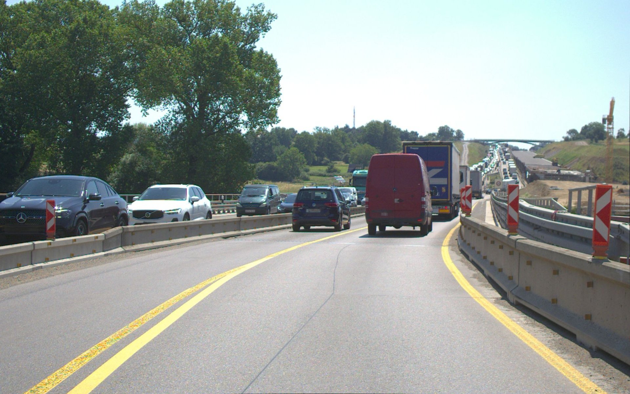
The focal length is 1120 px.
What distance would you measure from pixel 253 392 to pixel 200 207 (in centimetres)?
2623

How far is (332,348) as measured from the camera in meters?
10.2

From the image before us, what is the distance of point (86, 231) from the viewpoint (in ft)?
77.6

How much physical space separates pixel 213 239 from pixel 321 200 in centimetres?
981

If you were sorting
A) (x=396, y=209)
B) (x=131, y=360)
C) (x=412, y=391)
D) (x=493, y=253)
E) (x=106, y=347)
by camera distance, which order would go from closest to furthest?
(x=412, y=391), (x=131, y=360), (x=106, y=347), (x=493, y=253), (x=396, y=209)

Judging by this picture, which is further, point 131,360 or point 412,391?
point 131,360

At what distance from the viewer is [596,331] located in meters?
10.5

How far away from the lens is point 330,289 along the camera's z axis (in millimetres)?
16079

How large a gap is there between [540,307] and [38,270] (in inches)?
345

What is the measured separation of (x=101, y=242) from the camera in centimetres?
2184

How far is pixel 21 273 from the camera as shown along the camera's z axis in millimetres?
17446

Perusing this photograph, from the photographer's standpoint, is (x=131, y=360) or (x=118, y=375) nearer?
(x=118, y=375)

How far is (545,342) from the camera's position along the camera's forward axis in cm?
1096

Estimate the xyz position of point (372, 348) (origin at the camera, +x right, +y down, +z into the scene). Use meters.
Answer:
(0.54, 1.41, 10.30)

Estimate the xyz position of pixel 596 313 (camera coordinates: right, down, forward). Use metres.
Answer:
(2.71, 1.15, 10.79)

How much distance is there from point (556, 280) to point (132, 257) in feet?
39.4

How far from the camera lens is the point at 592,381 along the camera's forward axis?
8.73 m

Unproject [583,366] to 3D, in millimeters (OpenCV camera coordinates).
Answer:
(2276, 1454, 9462)

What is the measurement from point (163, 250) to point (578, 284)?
1527cm

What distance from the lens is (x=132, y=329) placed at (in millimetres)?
11528

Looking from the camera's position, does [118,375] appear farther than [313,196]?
No

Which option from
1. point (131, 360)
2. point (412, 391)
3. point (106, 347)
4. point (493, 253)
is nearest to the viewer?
point (412, 391)

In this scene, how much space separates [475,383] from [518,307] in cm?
557
